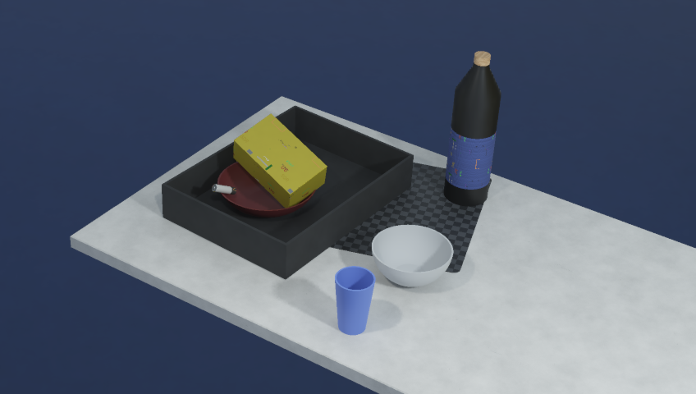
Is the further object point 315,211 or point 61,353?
point 61,353

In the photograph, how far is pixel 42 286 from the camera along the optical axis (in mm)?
3632

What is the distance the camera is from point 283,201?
2312 mm

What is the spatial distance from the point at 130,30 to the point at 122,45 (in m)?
0.136

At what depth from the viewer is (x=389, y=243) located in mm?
2241

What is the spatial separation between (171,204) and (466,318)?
0.597m

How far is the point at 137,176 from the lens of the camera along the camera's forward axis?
4155 mm

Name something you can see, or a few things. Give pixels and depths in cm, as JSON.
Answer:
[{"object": "bowl", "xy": [411, 254], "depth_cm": 225.1}, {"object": "bottle", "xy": [473, 135], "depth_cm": 232.5}]

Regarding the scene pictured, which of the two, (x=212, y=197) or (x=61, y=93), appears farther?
(x=61, y=93)

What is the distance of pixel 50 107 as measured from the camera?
4.511 meters

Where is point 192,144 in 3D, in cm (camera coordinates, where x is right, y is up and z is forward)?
(-55.1, 18.4, 434.0)

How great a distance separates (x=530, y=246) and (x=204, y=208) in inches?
24.22

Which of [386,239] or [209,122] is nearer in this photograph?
[386,239]

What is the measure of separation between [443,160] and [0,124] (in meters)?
2.342

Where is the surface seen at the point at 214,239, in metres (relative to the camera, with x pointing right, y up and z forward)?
(-0.246, -0.078, 2.264)

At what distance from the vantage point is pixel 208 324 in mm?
3525

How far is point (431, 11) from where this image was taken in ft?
17.589

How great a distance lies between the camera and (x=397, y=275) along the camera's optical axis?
7.012 feet
